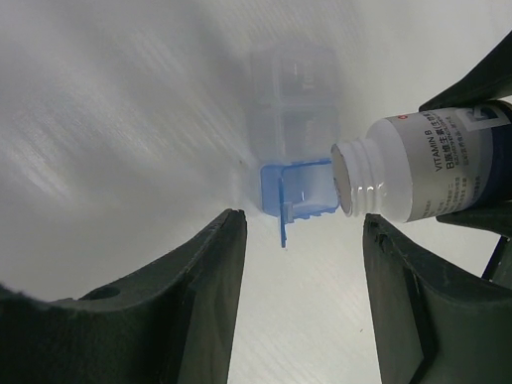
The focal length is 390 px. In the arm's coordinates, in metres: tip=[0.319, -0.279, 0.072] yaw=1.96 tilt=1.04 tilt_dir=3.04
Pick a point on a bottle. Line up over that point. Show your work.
Bottle: pixel (425, 165)
Where the gripper would land: (232, 208)
Error right in the image ≈ 0.048 m
Error up in the image ≈ 0.021 m
Image right, in the arm's axes = (cos(yaw), sin(yaw)) = (cos(1.96), sin(1.96)) = (-0.379, 0.925)
Image up, in the arm's axes = (-sin(yaw), cos(yaw)) = (-0.925, -0.379)
Move = error right × image right + error up × image up = 0.048 × (-0.379, 0.925) + 0.021 × (-0.925, -0.379) = (-0.038, 0.036) m
New position = tip + move = (0.319, -0.279) + (-0.038, 0.036) = (0.281, -0.243) m
Distance to move = √((-0.038)² + 0.036²) = 0.052 m
Lined up before the move (within 0.02 m)? 0.052 ≥ 0.02, so no
